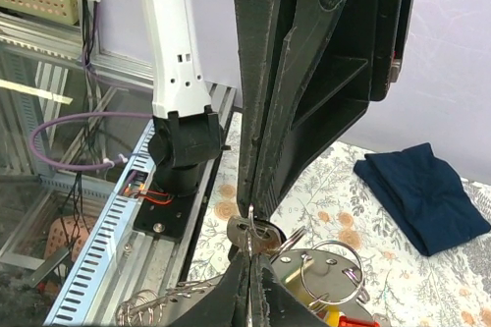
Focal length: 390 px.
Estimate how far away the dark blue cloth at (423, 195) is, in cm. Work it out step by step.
Actual size ~ 20.9 cm
Endpoints: (390, 153), (462, 243)
Size in pixels = sqrt((462 - 390)**2 + (243 - 153)**2) = 115 px
Distance from the camera = focal length * actual size / size in pixels = 390 * 20.9 / 115 = 70.9 cm
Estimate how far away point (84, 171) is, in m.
0.580
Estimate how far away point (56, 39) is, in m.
0.770
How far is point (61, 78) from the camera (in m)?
0.707
